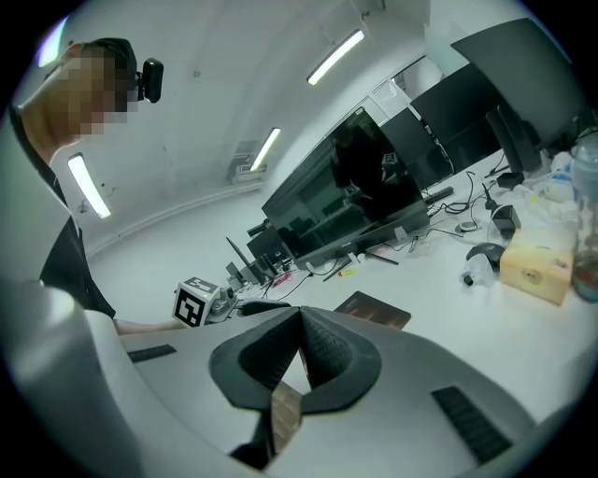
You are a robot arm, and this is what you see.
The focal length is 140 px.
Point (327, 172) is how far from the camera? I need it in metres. 0.456
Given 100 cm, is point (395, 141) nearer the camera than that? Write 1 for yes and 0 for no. 1
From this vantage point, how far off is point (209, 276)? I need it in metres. 2.772
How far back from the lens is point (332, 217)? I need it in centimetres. 52.8
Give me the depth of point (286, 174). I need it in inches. 140.6
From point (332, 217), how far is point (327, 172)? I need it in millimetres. 170
